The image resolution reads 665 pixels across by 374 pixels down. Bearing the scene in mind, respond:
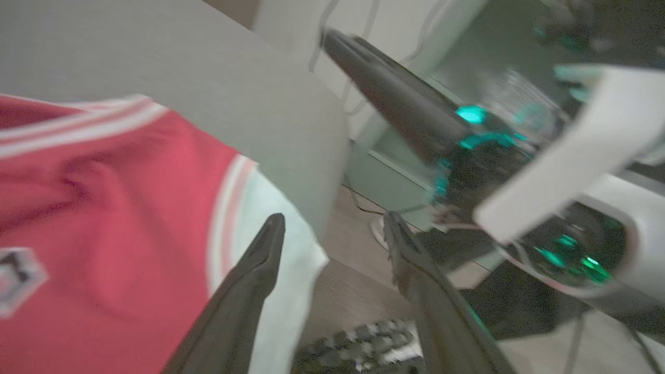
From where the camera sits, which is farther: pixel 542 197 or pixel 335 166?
pixel 335 166

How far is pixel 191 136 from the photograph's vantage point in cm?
20.7

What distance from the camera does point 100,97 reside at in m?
0.193

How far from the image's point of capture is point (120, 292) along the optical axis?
0.128 meters

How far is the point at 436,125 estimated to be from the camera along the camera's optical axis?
4.18 inches

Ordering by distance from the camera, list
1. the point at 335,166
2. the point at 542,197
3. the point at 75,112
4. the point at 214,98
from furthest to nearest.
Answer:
the point at 335,166 > the point at 214,98 > the point at 75,112 > the point at 542,197

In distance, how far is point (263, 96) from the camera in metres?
0.340

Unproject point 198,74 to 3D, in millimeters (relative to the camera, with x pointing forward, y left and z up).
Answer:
(289, 155, 143)

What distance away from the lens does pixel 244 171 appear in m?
0.217

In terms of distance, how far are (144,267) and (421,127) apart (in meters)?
0.165

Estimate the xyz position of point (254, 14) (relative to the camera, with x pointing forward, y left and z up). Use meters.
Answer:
(0.731, 0.229, 0.541)

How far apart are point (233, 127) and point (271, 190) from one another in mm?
89

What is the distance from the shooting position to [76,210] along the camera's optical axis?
0.447 feet

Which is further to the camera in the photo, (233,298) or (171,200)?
(171,200)

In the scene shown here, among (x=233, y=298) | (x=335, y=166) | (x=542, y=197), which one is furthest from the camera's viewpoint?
(x=335, y=166)

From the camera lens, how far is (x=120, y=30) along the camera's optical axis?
27.0cm

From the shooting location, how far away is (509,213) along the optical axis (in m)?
0.103

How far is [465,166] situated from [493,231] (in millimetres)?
32

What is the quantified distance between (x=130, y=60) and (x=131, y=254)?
21.4cm

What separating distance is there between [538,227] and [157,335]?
200 mm

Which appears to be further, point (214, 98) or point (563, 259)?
point (214, 98)

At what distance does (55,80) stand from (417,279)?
0.283 metres

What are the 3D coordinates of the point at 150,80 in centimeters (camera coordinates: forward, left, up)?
(23.8, 17.5, 11.4)
